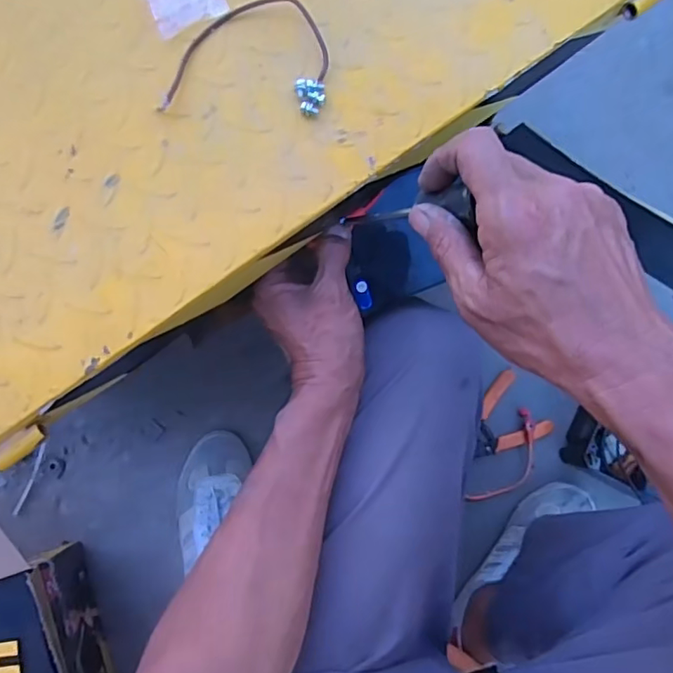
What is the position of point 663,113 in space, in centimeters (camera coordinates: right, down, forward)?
(47.9, -32.7, 82.0)

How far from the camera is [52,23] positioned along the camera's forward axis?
360 millimetres

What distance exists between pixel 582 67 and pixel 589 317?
2.285ft

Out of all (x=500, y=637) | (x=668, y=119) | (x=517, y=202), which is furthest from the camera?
(x=668, y=119)

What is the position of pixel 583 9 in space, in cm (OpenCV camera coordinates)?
(17.0, -22.5, 38.3)

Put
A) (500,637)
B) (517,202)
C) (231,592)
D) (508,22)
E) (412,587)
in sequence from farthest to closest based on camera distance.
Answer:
(500,637) > (412,587) > (508,22) > (231,592) > (517,202)

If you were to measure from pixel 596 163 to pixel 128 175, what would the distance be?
0.698 m

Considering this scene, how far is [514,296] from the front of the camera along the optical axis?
0.259 meters

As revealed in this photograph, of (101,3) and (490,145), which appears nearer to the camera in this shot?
(490,145)

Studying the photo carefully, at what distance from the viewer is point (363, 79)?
370mm

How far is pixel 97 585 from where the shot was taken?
0.713 m

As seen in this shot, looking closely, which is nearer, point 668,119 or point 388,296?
point 388,296

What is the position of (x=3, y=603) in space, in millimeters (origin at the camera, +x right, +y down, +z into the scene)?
(-381, 306, 605)

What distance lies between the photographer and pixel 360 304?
43.7 cm

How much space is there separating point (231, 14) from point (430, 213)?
0.205 m

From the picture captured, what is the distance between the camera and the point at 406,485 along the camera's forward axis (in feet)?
1.340

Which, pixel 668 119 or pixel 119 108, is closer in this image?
pixel 119 108

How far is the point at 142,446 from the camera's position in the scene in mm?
752

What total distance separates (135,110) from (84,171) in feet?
0.172

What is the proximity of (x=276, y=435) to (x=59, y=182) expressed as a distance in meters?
0.220

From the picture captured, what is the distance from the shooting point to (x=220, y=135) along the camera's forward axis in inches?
14.07

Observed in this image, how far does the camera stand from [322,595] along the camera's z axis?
0.390 meters

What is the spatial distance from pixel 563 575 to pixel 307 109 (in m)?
0.478
